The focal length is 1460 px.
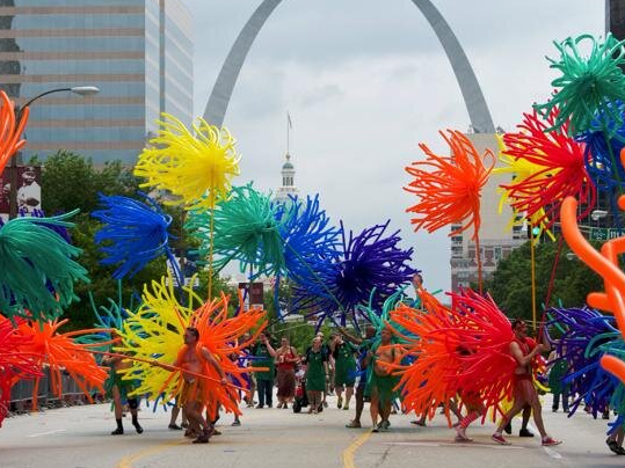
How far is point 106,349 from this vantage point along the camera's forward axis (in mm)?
23723

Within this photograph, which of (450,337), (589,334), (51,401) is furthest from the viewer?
(51,401)

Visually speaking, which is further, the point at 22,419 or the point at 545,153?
the point at 22,419

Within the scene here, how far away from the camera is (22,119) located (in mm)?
18337

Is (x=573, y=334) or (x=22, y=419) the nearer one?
(x=573, y=334)

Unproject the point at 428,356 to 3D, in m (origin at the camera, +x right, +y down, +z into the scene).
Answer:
(1.72, 1.81, 21.82)

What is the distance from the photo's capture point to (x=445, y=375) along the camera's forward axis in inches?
849

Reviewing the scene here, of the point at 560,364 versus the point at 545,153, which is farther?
the point at 560,364

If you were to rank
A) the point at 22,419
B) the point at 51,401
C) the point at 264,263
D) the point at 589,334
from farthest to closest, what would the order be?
the point at 51,401
the point at 22,419
the point at 264,263
the point at 589,334

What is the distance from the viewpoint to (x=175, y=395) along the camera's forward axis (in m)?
22.2

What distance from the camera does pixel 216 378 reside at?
2139 centimetres

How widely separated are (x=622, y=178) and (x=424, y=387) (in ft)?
13.9

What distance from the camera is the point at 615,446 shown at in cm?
1912

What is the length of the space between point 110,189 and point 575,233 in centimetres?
6112

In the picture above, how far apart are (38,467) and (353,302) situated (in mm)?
10803

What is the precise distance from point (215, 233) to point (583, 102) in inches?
334

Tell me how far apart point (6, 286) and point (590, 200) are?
8.30 m

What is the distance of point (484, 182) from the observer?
24.8m

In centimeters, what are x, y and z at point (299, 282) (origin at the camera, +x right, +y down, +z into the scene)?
(-24, 89, 2713)

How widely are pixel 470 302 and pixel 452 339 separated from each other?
1.97ft

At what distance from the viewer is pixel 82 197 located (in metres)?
63.9

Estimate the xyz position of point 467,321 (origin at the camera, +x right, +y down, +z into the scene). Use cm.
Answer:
(226, 128, 2149)

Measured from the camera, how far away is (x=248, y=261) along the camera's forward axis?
85.0ft
